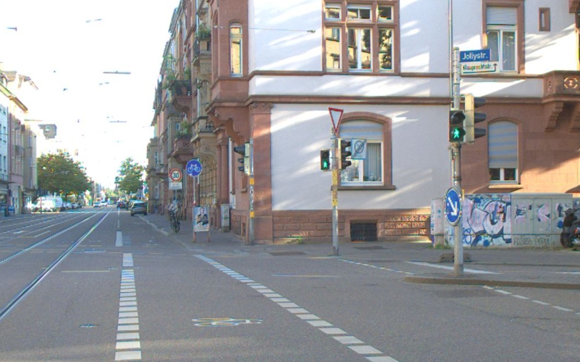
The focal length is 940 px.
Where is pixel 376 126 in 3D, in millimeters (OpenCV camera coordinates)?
(3054, -1857, 33429)

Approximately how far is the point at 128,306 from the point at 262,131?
19.2 m

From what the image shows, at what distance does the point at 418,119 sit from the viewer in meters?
33.5

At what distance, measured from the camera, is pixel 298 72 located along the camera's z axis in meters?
32.7

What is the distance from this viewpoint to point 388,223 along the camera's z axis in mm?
33084

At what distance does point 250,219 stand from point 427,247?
6.37m

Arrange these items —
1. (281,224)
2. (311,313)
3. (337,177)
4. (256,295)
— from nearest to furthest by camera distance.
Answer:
(311,313) < (256,295) < (337,177) < (281,224)

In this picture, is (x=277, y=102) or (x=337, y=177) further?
(x=277, y=102)

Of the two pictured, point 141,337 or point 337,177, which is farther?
point 337,177

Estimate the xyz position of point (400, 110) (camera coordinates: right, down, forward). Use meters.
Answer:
(3.90, -2.38, 33.37)

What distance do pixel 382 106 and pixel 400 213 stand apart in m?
3.63

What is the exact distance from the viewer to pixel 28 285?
17884 millimetres

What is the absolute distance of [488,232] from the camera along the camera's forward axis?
2915cm

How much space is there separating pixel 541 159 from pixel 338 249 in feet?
34.3

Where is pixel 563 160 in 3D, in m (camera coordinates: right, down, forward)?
(9.94, -0.71, 34.23)

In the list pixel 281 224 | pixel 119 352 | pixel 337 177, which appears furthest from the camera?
pixel 281 224

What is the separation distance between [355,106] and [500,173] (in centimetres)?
582

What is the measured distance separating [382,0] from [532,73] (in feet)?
19.7

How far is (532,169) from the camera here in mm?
34058

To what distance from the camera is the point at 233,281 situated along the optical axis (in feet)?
57.6

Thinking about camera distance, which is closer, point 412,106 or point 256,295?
point 256,295

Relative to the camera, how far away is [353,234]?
109ft

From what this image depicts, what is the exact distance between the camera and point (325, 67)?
38168 mm
